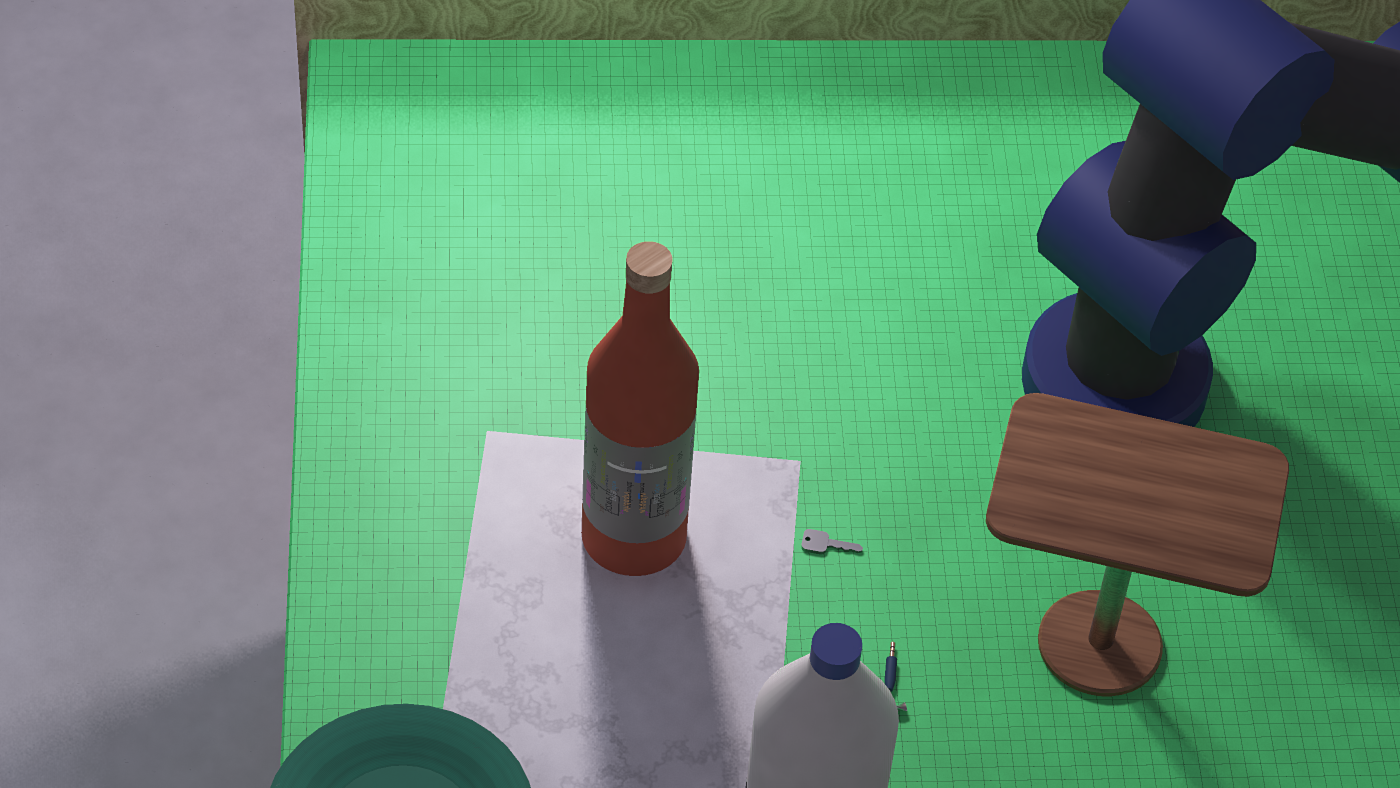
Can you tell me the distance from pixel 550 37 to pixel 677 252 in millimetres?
247

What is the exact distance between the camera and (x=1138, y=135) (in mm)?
2251

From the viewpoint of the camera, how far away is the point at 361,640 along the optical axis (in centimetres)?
228.5

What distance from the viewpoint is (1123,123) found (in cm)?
263.0

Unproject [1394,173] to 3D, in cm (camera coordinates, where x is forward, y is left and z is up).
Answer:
(233.2, -49.4, 15.7)

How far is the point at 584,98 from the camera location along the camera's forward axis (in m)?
2.619

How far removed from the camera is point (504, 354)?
2.451 meters

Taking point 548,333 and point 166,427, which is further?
point 166,427

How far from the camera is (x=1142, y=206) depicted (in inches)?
89.29

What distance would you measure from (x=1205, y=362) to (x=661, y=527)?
0.442m

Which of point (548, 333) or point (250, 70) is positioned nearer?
point (548, 333)

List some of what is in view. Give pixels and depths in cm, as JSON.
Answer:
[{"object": "plug", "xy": [891, 668], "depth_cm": 228.3}]

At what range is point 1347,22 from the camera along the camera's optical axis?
105.67 inches

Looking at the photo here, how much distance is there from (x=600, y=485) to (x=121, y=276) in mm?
1440

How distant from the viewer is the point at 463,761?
7.268 feet

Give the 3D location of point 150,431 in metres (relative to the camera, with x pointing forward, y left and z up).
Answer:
(3.444, 0.578, -0.039)

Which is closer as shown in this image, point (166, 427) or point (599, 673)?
point (599, 673)

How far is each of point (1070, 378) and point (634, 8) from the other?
0.492 m
